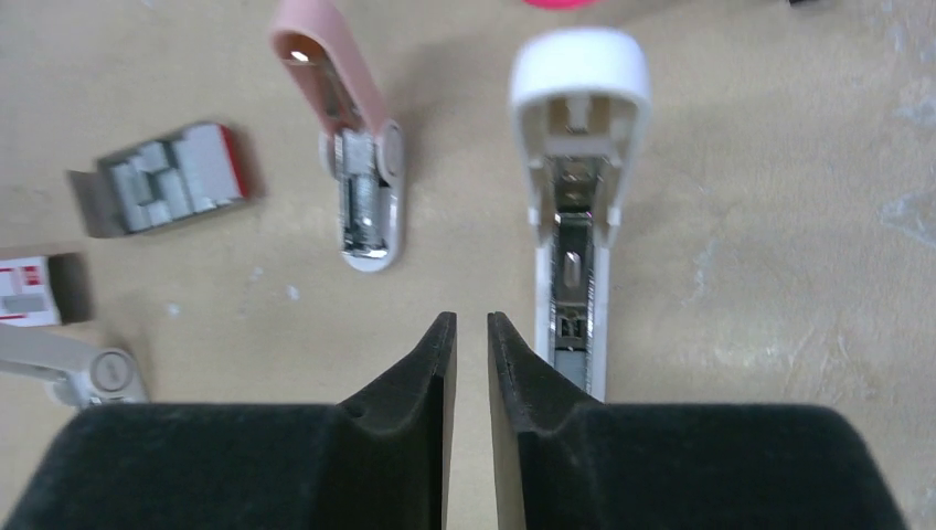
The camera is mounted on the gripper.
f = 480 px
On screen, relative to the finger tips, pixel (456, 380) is lower.
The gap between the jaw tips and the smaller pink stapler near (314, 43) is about 10.0 centimeters.
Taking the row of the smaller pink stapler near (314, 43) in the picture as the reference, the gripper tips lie below it.
